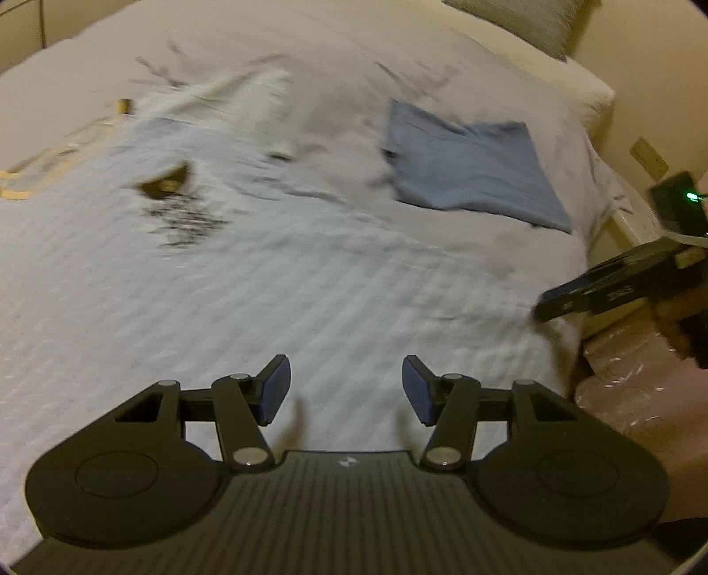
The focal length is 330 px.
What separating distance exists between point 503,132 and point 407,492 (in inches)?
22.57

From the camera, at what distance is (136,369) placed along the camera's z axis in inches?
7.30

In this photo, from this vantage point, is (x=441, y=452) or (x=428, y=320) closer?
(x=441, y=452)

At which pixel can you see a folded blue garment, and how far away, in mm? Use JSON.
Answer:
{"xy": [469, 172], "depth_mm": 398}

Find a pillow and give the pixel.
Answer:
(522, 21)

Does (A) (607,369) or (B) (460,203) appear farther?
(A) (607,369)

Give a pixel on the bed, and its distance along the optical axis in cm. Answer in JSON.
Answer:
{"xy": [509, 274], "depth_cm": 31.5}

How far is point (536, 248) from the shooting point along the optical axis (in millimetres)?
353

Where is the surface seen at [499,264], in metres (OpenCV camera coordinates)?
(0.155, -0.022, 0.320)

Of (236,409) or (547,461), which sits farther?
(236,409)

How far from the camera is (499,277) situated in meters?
0.309

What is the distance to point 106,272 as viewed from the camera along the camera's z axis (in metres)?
0.219

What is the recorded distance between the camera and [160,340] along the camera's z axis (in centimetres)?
20.2

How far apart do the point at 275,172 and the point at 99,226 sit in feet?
0.607

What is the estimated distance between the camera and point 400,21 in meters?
0.557

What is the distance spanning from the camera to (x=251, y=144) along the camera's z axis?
0.341 metres

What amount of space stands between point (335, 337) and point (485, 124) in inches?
17.99

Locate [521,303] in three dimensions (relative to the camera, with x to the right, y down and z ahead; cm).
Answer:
(16.7, 1.7, 29.5)

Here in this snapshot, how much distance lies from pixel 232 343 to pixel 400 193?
0.238 m

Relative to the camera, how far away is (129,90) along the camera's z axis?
36.8 cm
